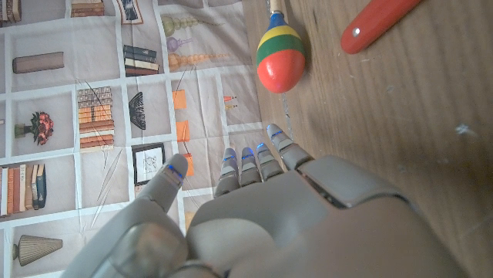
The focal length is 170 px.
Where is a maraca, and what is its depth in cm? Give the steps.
Pixel: (280, 50)
Edges: (258, 46), (303, 46)
Size in pixels = 303 - 258 = 45 px
True size ≈ 4.8 cm
Depth = focal length × true size / size in pixels = 170 × 4.8 / 45 = 18.1 cm
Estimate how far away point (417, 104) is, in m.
0.089
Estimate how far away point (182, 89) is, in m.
0.543
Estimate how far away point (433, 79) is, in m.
0.081
